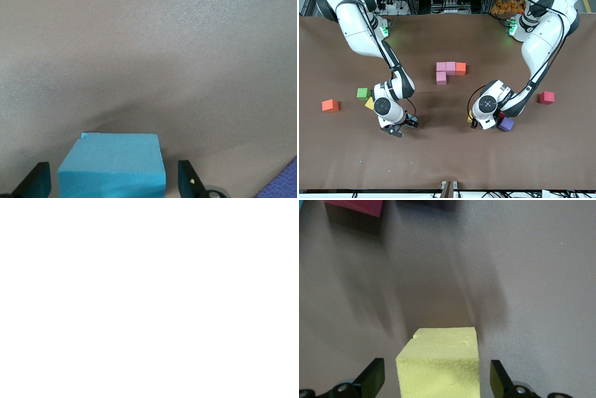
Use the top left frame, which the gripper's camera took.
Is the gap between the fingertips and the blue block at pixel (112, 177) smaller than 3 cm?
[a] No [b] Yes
a
